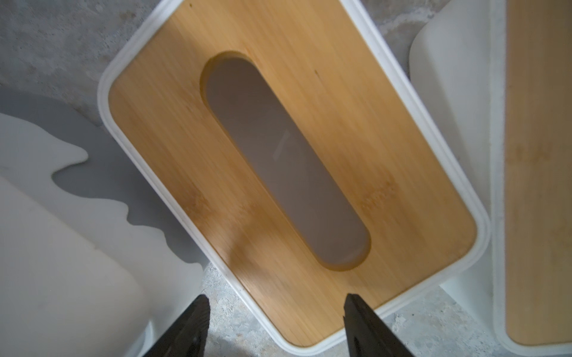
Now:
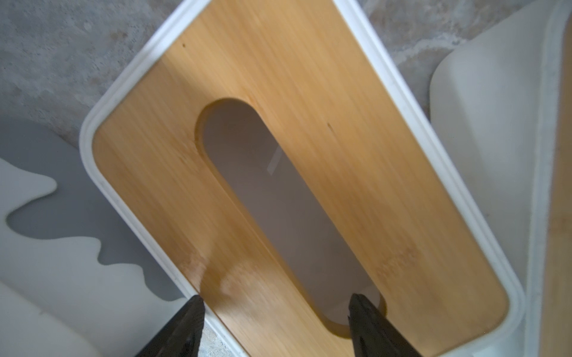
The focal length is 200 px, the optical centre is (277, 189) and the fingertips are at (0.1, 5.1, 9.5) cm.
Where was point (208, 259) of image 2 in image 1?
[211, 201]
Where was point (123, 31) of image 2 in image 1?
[132, 11]
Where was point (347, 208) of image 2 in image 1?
[333, 147]
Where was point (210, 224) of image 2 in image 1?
[213, 167]
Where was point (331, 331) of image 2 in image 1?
[321, 264]
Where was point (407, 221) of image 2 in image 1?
[386, 157]
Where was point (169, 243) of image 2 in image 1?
[176, 187]
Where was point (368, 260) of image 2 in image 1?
[353, 195]
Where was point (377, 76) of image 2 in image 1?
[355, 30]
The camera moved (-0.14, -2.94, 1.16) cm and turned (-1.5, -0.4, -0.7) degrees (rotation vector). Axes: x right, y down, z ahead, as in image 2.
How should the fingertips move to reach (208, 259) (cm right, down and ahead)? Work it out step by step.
In image 1: (211, 201)
Lens distortion: small
Without the rotation = (211, 201) rotated by (1.5, 0.4, 0.7) degrees = (213, 195)
Shift in y = 195 − 259 = -64 px
Pixels from centre = 195 − 189 = 6 px
Depth = (focal length × move down − pixels from centre × move ahead) / shift = (200 × (-2.94) − 6 × 1.16) / (-64) = (-588 − 6.96) / (-64) = -594.96 / (-64) = 9.3 cm
Right of the camera ≈ -3.2 cm
Down from the camera ≈ 3.0 cm
Offset = (right, down, depth) − fingertips = (-3.2, 3.0, 9.3) − (0.1, 5.1, 9.5) = (-3.3, -2.1, -0.2) cm
Between the fingers? no
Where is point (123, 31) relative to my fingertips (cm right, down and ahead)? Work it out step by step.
In image 1: (132, 11)
Lens distortion: small, but non-square pixels can throw off triangulation
Depth by eye ≈ 13.7 cm
Right of the camera ≈ -10.5 cm
Down from the camera ≈ -10.1 cm
Offset = (right, down, depth) − fingertips = (-10.5, -10.1, 13.7) − (0.1, 5.1, 9.5) = (-10.6, -15.2, 4.2) cm
Between the fingers? no
